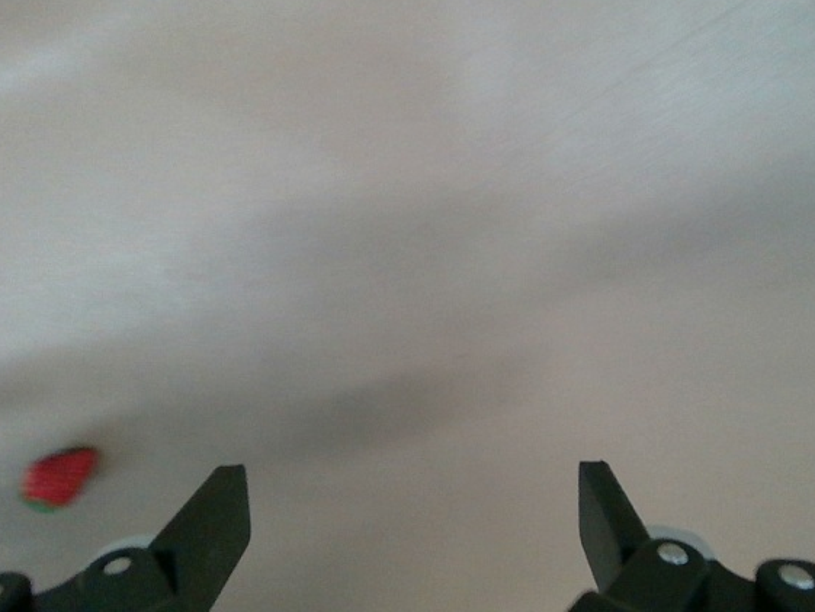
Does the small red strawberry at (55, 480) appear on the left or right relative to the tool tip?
left
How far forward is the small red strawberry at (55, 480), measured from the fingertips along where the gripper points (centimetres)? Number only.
17.3
